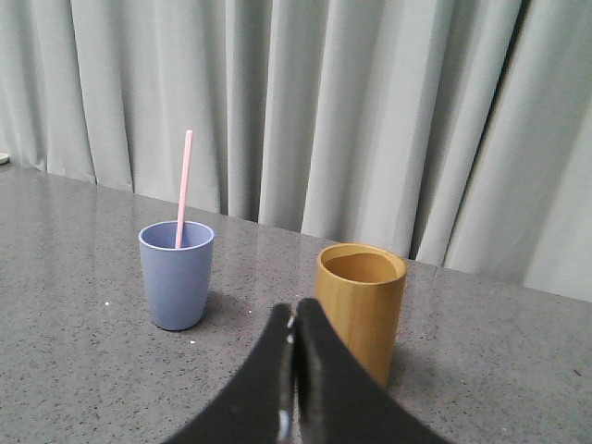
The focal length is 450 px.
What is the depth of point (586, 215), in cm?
64.1
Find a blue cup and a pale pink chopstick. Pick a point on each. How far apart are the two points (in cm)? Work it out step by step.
Blue cup: pixel (176, 273), depth ≈ 46.3 cm
Pale pink chopstick: pixel (190, 133), depth ≈ 52.3 cm
Gap across the image ≈ 15.2 cm
Depth gap = 52.3 - 46.3 = 6.0 cm
Total distance = √(gap across the image² + depth gap²) = √(15.2² + 6.0²) = 16.3 cm
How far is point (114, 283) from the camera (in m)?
0.586
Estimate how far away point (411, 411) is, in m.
0.419
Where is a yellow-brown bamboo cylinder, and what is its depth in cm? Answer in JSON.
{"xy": [361, 287], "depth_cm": 37.0}
